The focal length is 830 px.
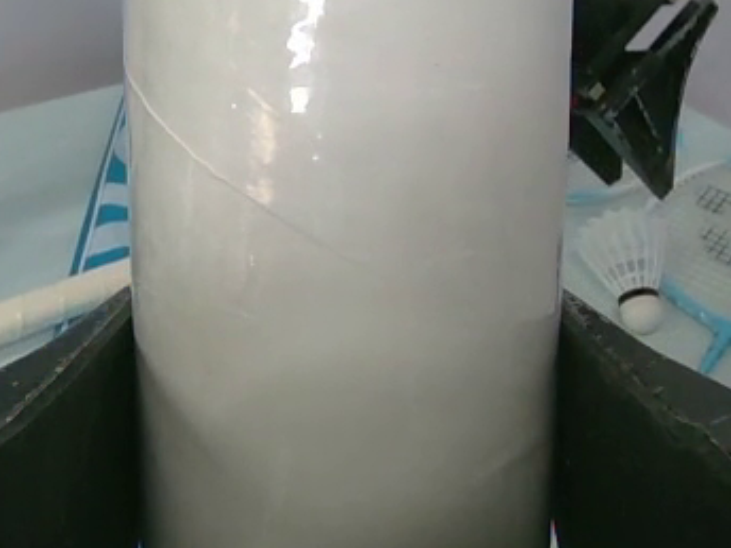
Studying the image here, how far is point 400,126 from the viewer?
91 mm

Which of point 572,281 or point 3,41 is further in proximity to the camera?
point 3,41

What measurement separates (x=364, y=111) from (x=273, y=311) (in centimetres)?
2.5

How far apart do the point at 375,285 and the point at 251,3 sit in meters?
0.034

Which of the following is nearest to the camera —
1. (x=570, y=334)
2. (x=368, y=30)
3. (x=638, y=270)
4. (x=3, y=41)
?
(x=368, y=30)

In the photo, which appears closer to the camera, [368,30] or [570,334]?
[368,30]

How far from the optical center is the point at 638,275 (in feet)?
1.792

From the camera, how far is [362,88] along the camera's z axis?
9.0cm

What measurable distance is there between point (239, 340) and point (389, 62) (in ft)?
0.119

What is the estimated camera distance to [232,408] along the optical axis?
9.9 cm

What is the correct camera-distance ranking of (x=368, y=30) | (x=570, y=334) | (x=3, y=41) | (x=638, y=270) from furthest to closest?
(x=3, y=41)
(x=638, y=270)
(x=570, y=334)
(x=368, y=30)

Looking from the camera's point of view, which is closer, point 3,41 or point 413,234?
point 413,234

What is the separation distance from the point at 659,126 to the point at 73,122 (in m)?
0.492

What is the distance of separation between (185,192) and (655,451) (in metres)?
0.059

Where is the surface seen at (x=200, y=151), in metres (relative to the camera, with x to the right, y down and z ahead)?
(-0.019, -0.014, 0.095)

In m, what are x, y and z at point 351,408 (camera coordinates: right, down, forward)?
(-0.002, 0.015, 0.097)

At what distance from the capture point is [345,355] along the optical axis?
3.77 inches

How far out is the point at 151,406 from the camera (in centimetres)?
11.1

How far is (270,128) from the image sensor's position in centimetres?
9.1

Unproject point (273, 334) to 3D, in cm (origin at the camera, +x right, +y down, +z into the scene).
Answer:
(-1.1, 0.7, 9.6)

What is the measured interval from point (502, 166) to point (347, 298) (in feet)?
0.078

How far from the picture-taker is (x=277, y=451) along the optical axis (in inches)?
3.88

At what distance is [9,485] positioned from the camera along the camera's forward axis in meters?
0.081
